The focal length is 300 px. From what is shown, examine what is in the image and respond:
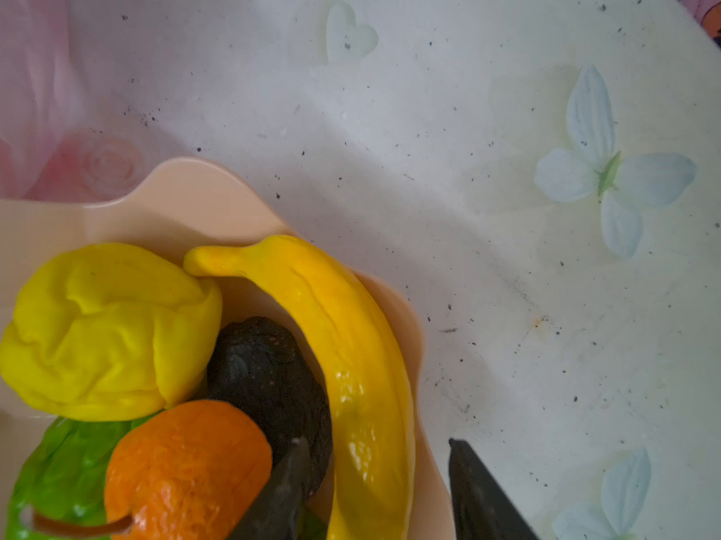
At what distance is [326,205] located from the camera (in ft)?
0.63

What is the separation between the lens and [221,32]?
0.19m

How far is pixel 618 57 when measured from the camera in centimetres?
19.8

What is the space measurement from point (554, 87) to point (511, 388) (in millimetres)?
187

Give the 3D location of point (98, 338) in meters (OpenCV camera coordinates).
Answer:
(-0.087, 0.022, 0.105)

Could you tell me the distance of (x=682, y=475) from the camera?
0.19 meters

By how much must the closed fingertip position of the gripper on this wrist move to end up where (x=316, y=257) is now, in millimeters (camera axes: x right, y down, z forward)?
(-21, -59, 22)

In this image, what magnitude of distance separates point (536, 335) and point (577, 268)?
0.167 ft

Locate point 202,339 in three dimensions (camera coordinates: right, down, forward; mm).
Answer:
(-63, 27, 125)

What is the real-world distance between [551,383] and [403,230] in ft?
0.45

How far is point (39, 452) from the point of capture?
0.13 metres

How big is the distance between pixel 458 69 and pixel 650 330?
8.24 inches

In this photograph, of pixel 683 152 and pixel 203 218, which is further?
pixel 683 152

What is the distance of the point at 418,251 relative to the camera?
192mm

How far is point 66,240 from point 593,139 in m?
0.29

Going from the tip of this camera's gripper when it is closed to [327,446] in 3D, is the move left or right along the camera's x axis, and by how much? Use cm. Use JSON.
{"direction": "left", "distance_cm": 2.1}

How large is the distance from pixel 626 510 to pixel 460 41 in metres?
0.32

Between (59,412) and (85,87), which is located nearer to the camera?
(59,412)

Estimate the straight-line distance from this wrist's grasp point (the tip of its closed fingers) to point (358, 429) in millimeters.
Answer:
10

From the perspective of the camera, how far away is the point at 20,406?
0.518 ft

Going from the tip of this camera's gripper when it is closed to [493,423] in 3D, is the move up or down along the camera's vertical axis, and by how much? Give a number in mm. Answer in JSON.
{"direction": "down", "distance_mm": 40}

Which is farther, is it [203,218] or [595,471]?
[595,471]

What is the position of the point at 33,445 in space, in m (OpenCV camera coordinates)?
(-0.166, 0.083, 0.161)

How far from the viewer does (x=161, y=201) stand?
132 mm

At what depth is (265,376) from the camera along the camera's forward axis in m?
0.14
